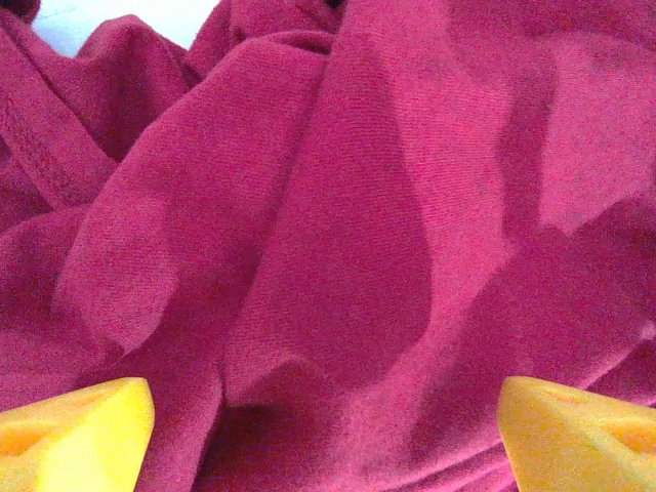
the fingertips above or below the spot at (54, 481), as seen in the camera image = above
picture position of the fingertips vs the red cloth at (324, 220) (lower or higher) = lower
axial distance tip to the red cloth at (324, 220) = 1 in
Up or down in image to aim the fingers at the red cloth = up
